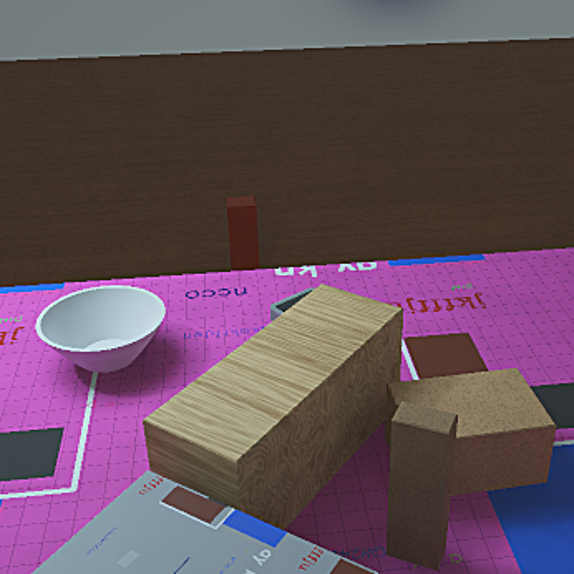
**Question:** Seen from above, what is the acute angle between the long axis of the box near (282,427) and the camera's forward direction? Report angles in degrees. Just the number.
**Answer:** 36

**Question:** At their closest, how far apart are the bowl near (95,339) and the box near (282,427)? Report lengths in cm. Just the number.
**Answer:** 10.5

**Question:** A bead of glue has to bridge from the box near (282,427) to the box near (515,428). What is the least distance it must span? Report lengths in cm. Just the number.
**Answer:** 0.9

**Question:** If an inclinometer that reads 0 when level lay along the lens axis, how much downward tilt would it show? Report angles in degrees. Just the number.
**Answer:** 29

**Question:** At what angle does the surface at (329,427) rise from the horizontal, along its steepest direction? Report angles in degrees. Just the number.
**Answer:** 90

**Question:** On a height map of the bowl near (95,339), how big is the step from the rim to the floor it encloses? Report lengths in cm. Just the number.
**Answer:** 3.3

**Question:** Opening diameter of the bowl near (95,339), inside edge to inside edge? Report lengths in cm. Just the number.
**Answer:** 8.6

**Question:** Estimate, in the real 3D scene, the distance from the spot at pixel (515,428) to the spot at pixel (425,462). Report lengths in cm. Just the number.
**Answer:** 8.9

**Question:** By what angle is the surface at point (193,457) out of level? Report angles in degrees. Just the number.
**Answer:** 90

